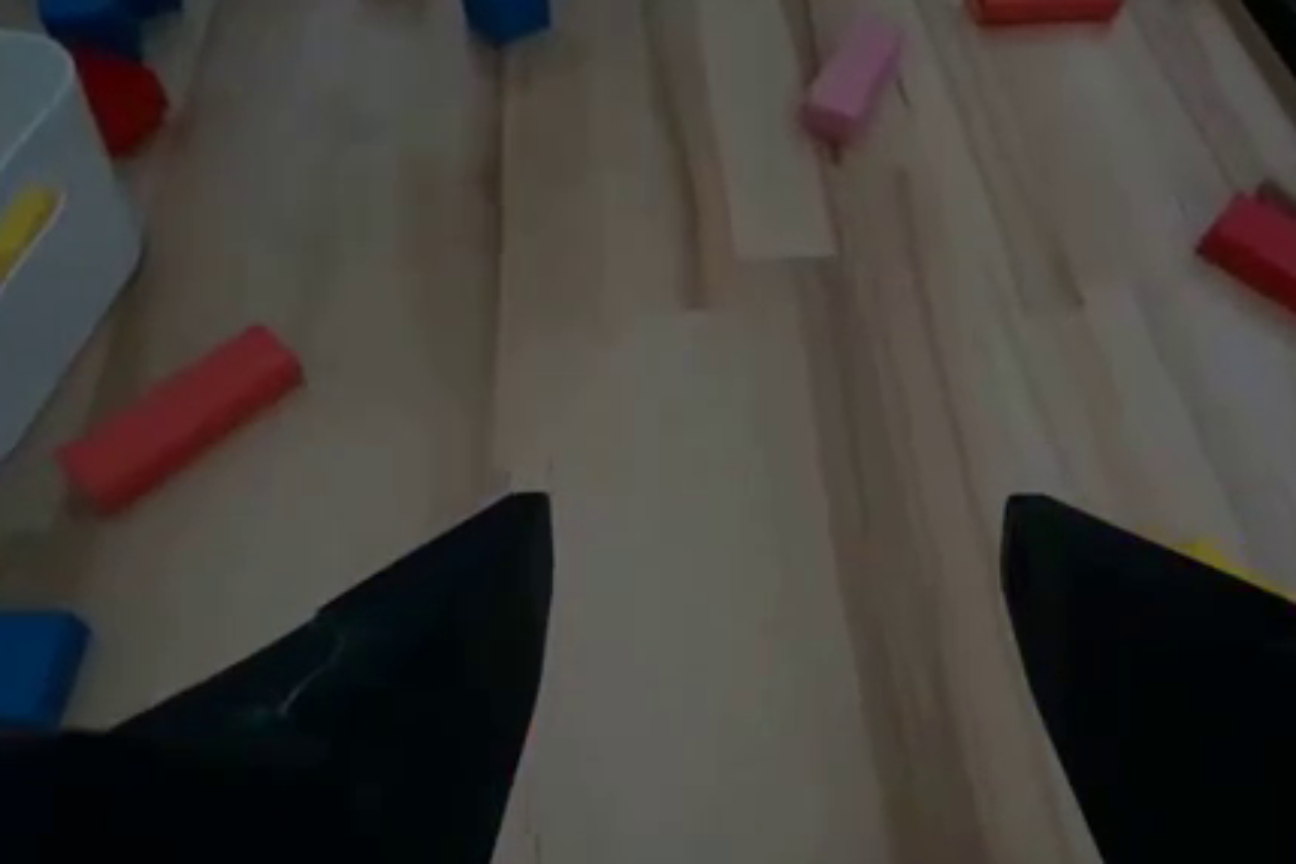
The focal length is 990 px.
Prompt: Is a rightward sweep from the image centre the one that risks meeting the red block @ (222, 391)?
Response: no

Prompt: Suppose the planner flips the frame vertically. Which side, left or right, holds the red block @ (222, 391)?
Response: left

